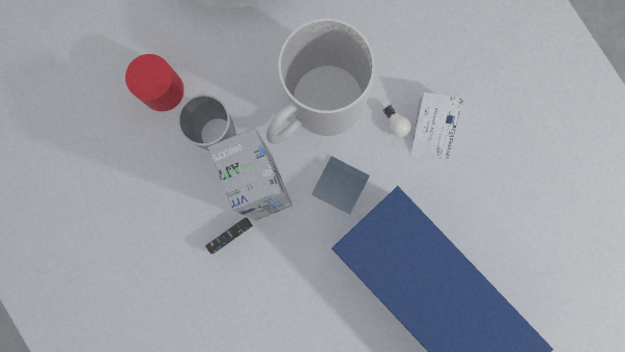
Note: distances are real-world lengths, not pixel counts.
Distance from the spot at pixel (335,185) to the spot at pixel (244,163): 16 centimetres
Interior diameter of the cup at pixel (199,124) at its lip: 5 centimetres
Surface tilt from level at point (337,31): 89 deg
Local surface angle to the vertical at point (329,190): 90 deg
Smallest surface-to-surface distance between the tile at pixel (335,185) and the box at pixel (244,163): 2 centimetres
